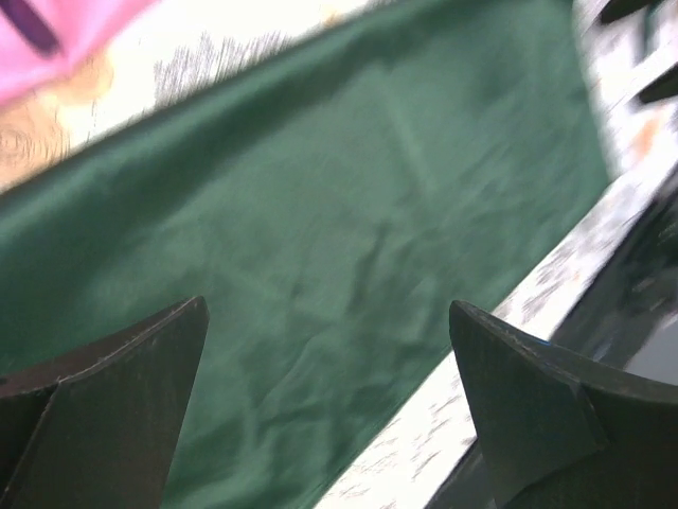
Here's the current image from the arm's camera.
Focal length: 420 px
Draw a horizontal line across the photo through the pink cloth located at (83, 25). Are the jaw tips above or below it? below
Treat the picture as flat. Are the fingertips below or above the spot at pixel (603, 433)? above
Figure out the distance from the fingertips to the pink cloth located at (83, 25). 6.3 in
